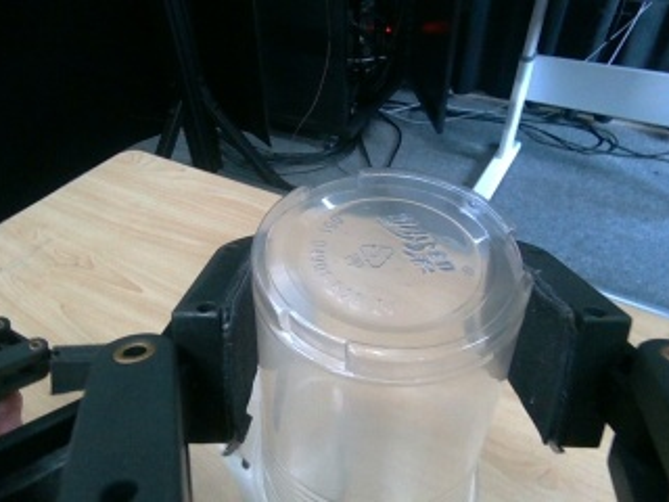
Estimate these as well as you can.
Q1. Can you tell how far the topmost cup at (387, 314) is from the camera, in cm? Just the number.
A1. 7.6

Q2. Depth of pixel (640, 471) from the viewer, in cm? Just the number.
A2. 6.4

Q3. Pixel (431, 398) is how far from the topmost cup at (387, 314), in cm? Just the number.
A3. 1.6

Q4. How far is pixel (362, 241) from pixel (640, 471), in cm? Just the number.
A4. 5.6

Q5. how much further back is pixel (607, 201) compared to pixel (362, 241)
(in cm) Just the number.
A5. 142.9

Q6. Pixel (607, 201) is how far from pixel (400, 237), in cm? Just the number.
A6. 169.6

